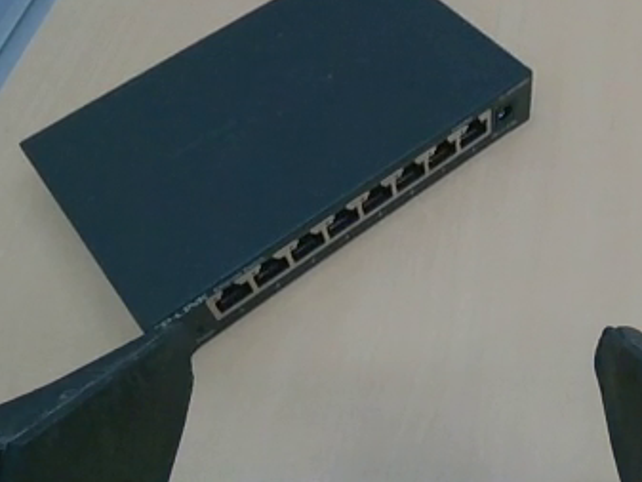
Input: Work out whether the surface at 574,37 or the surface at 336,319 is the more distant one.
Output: the surface at 574,37
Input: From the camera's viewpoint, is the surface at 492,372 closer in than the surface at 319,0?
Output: yes
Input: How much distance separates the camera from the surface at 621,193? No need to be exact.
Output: around 10 inches
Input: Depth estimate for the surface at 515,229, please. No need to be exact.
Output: around 10 inches
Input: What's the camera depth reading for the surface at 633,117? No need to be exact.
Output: around 11 inches
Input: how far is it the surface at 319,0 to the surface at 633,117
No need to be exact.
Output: around 5 inches
